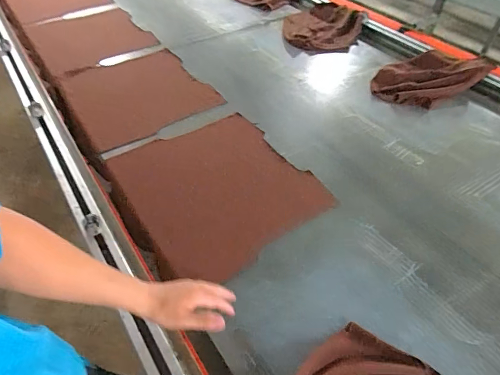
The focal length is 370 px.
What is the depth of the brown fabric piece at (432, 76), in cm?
119.3
